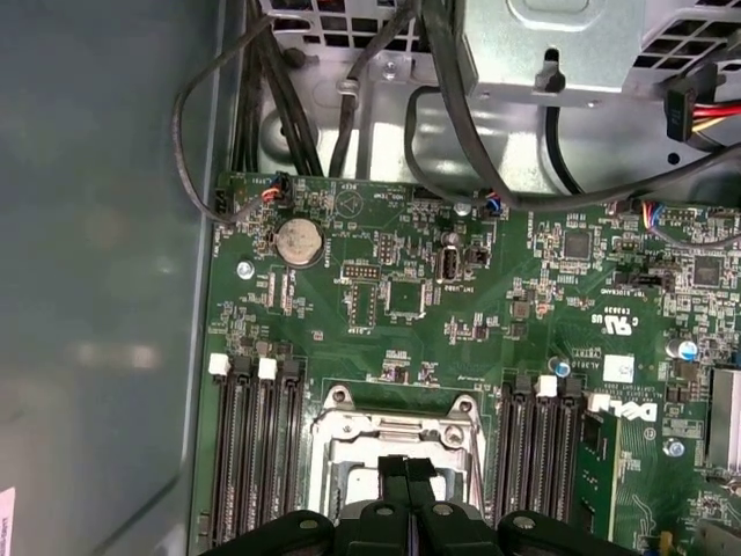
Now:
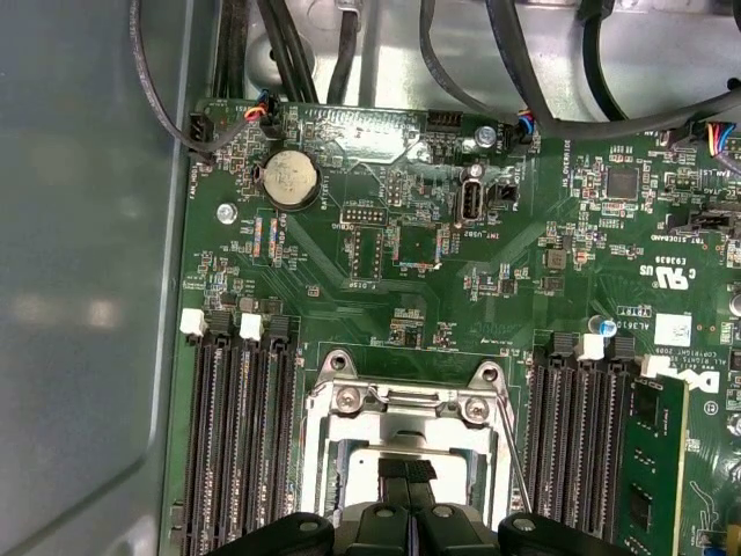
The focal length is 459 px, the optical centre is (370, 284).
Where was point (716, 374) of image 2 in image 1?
[654, 406]
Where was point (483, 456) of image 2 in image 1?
[460, 474]
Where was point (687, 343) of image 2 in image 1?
[630, 380]
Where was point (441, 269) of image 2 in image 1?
[425, 317]
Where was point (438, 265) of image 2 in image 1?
[422, 314]
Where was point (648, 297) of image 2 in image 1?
[598, 341]
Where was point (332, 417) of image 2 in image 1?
[334, 442]
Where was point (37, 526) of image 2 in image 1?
[107, 534]
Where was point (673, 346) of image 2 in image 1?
[618, 382]
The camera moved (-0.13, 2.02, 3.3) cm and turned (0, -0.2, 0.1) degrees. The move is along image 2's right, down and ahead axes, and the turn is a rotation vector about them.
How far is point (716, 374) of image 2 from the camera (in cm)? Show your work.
In image 1: (654, 406)
Lens distortion: small
Corrected for the turn = (654, 406) rotated by (0, 0.2, -0.1) degrees = (656, 406)
Shift in x = 656 - 716 = -60 px
Pixels from centre = 656 - 370 = 286 px
Depth = (focal length * move right - pixels from centre * move ahead) / shift = (459 * (-0.13) - 286 * 3.3) / (-60) = (-59.67 - 943.8) / (-60) = -1003.47 / (-60) = 16.7 cm
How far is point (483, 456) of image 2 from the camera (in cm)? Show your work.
In image 1: (460, 474)
Lens distortion: small
Corrected for the turn = (460, 474) rotated by (0, 0.2, -0.1) degrees = (462, 474)
Shift in x = 462 - 483 = -21 px
Pixels from centre = 462 - 370 = 92 px
Depth = (focal length * move right - pixels from centre * move ahead) / shift = (459 * (-0.13) - 92 * 3.3) / (-21) = (-59.67 - 303.6) / (-21) = -363.27 / (-21) = 17.3 cm
